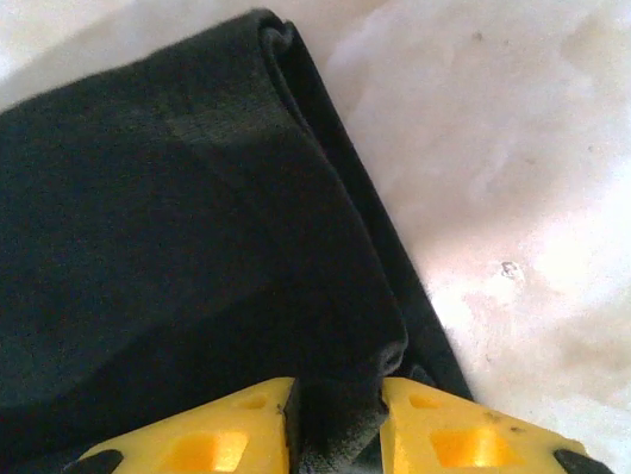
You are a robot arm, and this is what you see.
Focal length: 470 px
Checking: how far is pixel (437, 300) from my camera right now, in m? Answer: Pixel (437, 300) sits about 0.127 metres away.
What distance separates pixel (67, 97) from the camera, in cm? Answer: 11.7 centimetres.
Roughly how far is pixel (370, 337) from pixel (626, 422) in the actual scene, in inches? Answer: They're about 3.2 inches apart.
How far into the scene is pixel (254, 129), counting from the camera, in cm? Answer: It's roughly 10.9 centimetres from the lens.
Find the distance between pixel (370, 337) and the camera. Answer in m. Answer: Pixel (370, 337) sits about 0.121 metres away.
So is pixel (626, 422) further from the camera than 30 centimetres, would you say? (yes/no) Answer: no
